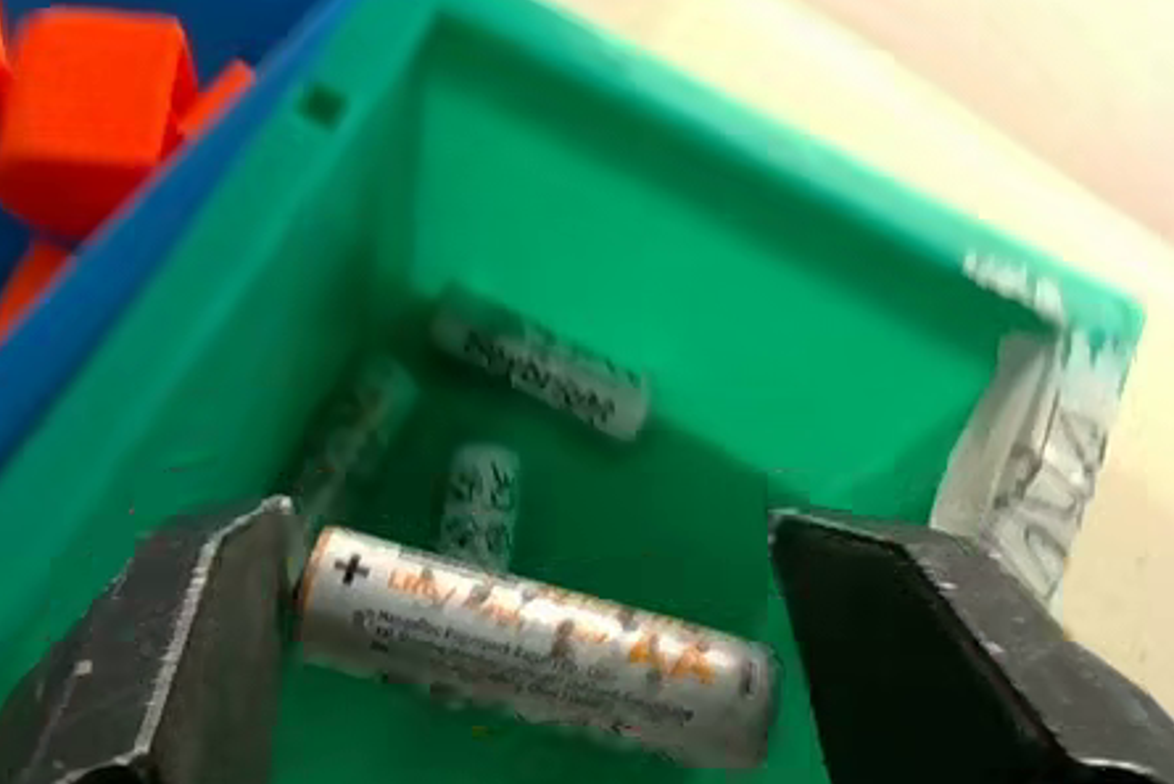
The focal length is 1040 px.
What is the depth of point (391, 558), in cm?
11.2
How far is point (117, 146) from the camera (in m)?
0.181
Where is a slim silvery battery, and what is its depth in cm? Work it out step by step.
Pixel: (536, 650)
Opposite edges: (300, 588), (773, 717)
Apparent size = √((773 - 300)² + (717 - 588)²) = 490 px
Physical size ≈ 5.1 cm
Distance from the camera = focal length × physical size / apparent size = 1040 × 5.1 / 490 = 10.8 cm
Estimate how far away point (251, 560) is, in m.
0.091
